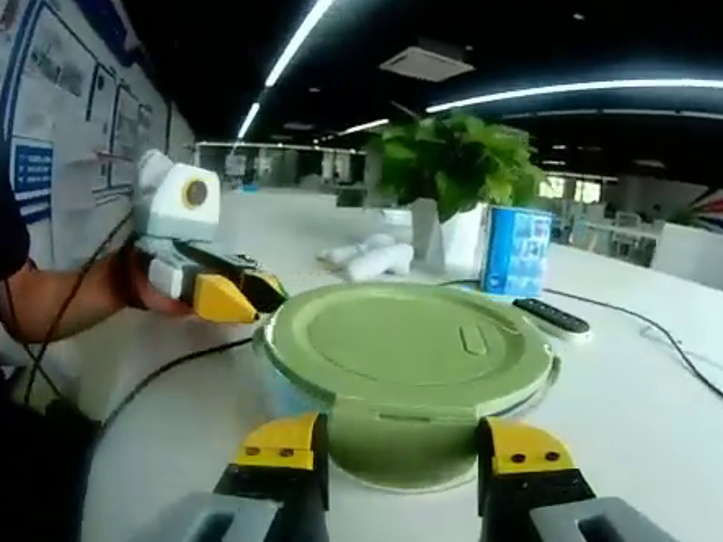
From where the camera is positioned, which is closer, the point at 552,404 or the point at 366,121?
the point at 552,404

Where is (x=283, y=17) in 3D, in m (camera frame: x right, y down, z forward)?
(-0.949, -2.663, 2.901)

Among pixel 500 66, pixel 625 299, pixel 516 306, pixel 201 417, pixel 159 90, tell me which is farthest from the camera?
pixel 159 90

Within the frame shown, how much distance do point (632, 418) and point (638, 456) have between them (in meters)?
0.050

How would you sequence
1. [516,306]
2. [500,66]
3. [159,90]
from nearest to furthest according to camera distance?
1. [516,306]
2. [500,66]
3. [159,90]

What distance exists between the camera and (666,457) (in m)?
0.141

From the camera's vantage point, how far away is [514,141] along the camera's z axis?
565 millimetres

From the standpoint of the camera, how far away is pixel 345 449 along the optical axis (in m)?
0.118

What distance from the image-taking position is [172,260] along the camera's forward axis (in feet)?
0.744

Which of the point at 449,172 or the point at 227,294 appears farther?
the point at 449,172

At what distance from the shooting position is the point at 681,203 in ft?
11.200

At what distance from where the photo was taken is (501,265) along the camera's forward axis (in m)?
0.490

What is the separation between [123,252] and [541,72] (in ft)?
14.505

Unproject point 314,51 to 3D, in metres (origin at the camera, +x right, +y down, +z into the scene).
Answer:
(-0.700, -2.770, 3.754)

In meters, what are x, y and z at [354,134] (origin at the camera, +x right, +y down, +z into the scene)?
(-0.152, -2.251, 5.436)

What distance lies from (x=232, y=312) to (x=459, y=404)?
5.94 inches

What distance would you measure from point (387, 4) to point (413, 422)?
11.833 ft

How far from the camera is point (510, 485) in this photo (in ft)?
0.217

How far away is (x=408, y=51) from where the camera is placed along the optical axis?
3.281 m

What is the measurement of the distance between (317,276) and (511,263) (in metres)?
0.302

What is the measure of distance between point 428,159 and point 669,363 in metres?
0.499

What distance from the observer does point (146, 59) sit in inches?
121.40

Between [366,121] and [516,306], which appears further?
[366,121]
